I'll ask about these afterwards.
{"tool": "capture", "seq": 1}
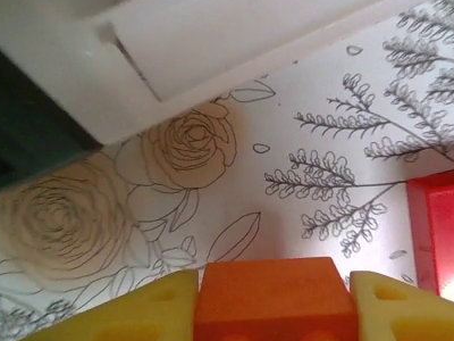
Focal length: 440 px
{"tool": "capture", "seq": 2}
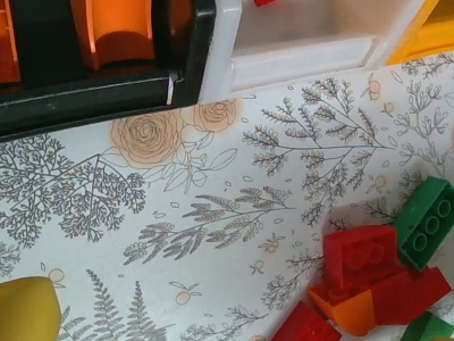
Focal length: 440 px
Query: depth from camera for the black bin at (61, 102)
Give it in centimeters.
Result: approx. 19.7 cm
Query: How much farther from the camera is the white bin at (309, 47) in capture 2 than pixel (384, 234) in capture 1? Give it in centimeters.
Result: 10.4 cm
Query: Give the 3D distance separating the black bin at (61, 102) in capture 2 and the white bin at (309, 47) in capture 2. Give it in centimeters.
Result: approx. 12.7 cm
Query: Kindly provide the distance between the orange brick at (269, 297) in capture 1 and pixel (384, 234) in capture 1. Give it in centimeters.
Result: approx. 5.5 cm
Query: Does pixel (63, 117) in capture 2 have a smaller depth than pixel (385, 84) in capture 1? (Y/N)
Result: N
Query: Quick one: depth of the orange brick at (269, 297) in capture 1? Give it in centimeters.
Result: approx. 8.7 cm
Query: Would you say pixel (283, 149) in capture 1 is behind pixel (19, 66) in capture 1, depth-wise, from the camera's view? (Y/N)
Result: Y
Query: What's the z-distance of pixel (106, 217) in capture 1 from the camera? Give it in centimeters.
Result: approx. 12.9 cm
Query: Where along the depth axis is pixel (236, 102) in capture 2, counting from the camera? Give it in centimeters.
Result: approx. 26.9 cm
